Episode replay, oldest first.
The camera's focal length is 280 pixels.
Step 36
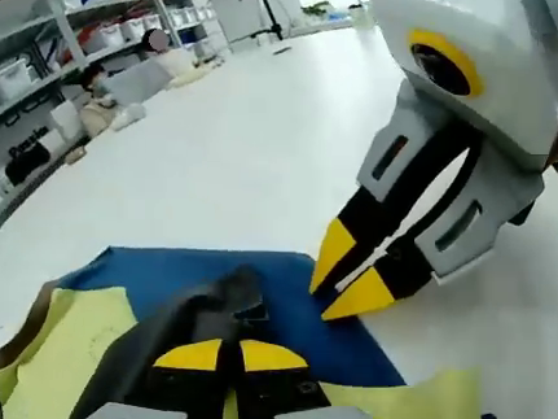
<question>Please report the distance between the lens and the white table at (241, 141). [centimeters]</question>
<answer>Close to 37.8cm.</answer>
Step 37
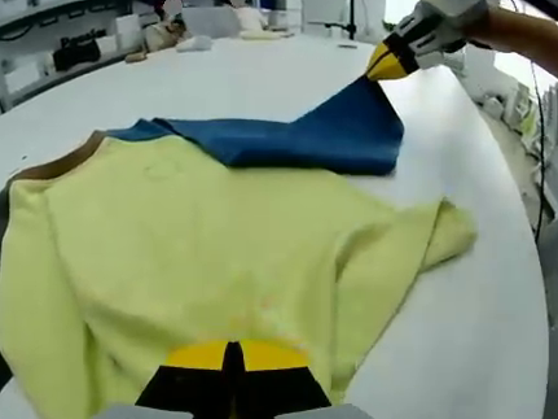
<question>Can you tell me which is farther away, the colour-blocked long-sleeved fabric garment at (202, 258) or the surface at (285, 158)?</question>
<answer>I think the surface at (285, 158).</answer>
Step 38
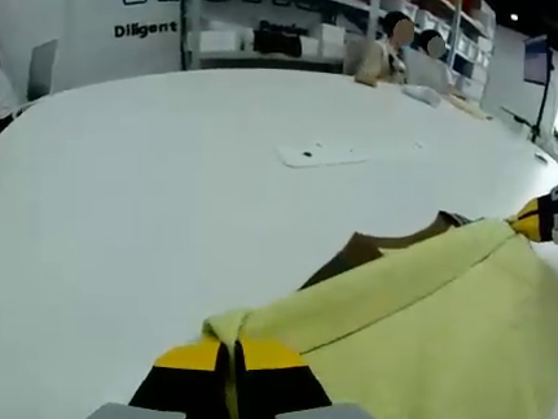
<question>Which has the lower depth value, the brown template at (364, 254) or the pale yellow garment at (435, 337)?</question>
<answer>Looks like the pale yellow garment.</answer>
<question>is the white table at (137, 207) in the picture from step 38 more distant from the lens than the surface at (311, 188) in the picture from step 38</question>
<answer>nope</answer>
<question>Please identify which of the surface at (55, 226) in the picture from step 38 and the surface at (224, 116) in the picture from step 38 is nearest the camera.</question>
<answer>The surface at (55, 226) in the picture from step 38 is closer.</answer>
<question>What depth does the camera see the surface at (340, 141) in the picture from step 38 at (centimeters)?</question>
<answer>Somewhere near 34.7cm.</answer>
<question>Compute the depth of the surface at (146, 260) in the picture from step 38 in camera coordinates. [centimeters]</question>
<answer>It's about 15.5cm away.</answer>
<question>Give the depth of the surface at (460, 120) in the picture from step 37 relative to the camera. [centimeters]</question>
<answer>Depth: 42.7cm.</answer>
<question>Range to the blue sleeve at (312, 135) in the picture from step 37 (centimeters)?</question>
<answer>Maybe 27.5cm.</answer>
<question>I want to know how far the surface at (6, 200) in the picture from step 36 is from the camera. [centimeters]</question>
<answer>Its depth is about 112.2cm.</answer>
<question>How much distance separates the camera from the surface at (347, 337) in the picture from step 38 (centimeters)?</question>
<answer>12.6cm, roughly.</answer>
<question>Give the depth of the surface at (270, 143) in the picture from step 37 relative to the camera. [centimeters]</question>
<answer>That's 24.1cm.</answer>
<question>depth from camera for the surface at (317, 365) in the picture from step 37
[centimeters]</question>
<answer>It's about 9.9cm away.</answer>
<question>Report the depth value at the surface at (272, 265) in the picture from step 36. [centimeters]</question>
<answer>Estimated at 18.6cm.</answer>
